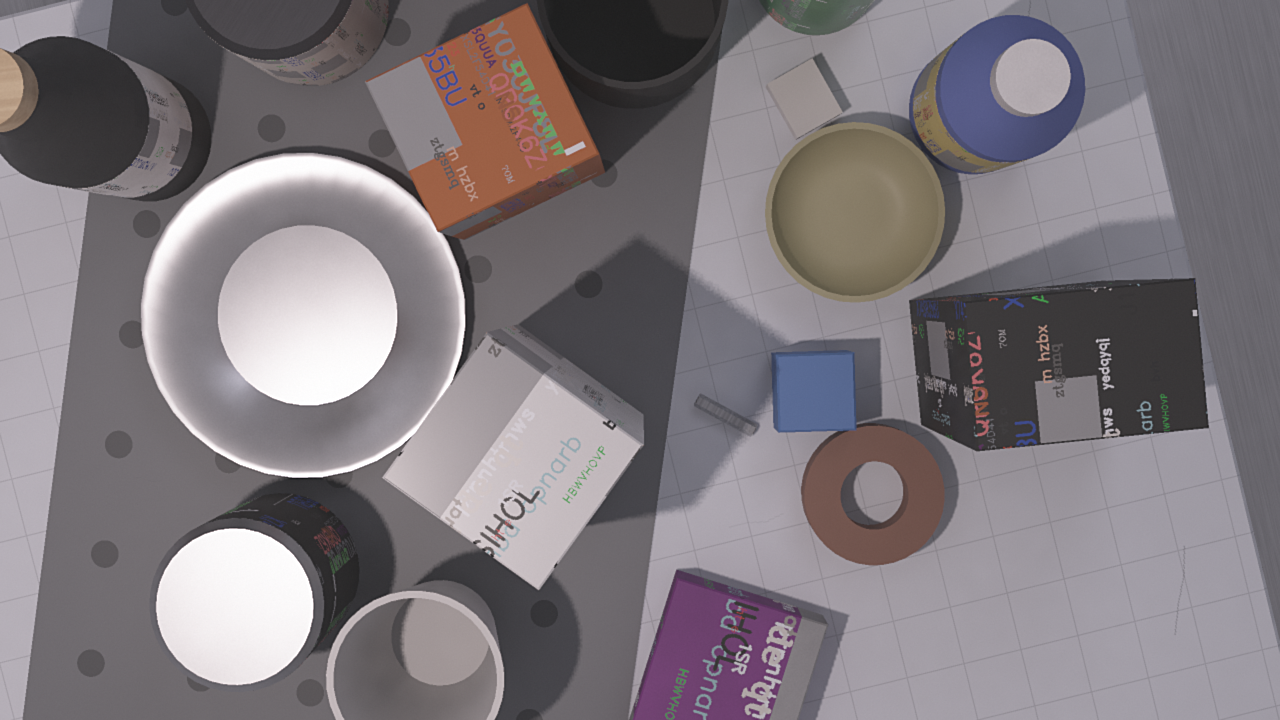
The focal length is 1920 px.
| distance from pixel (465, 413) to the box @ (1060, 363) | 24 cm |
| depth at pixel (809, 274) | 90 cm |
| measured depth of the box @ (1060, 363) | 76 cm |
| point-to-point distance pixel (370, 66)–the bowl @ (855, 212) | 24 cm |
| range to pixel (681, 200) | 91 cm |
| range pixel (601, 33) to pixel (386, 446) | 22 cm |
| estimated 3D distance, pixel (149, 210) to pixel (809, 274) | 31 cm |
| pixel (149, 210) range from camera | 91 cm |
